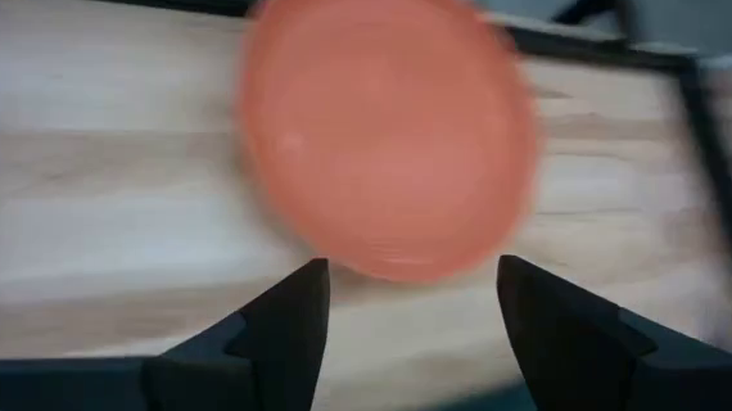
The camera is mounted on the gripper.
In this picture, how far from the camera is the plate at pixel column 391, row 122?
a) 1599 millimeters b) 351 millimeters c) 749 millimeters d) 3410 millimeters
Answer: b)
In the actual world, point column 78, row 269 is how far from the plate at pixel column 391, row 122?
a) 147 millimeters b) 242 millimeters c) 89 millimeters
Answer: b)
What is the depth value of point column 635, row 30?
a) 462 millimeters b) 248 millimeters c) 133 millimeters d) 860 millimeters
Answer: a)
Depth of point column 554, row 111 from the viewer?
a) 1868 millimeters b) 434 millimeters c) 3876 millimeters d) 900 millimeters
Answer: b)
